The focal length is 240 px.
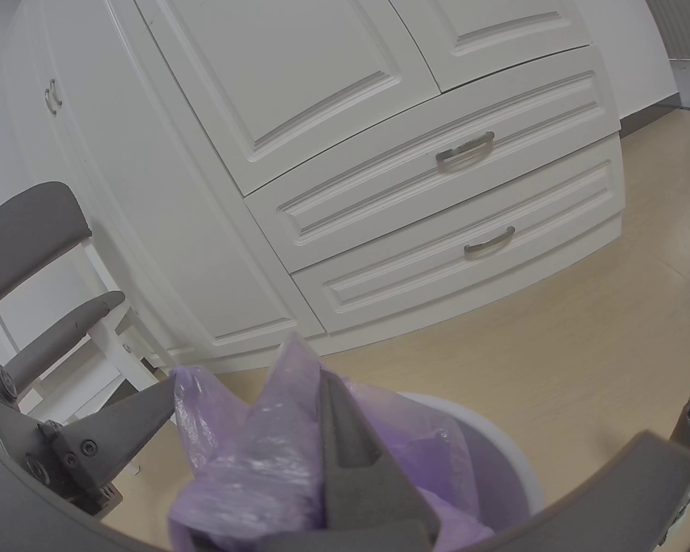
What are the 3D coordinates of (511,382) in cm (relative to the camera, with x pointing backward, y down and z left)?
(-36.7, 18.6, -28.9)

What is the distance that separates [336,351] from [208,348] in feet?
1.301

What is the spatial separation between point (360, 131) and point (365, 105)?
0.043 m

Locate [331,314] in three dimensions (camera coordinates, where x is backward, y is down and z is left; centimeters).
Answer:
(-54.8, 8.8, 2.9)

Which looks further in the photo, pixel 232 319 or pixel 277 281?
pixel 232 319

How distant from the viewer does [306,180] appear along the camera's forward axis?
1.293 ft

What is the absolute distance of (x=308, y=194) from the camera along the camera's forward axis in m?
0.409

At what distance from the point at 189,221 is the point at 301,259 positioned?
0.265 meters

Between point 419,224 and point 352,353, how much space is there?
0.355 metres

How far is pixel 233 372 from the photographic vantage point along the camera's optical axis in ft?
2.365

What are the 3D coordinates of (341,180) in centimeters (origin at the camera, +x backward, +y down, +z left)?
(-39.5, -16.3, 0.2)

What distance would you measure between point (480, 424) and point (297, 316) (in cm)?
45.9

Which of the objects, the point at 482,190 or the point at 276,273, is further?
the point at 276,273

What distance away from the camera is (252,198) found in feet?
1.360

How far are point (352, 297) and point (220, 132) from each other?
0.423 metres

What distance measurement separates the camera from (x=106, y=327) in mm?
202

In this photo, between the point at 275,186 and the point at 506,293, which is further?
the point at 506,293

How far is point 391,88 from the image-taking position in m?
0.316

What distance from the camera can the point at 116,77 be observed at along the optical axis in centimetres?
26.7

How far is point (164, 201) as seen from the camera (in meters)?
0.425

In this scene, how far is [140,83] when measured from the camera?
285 mm
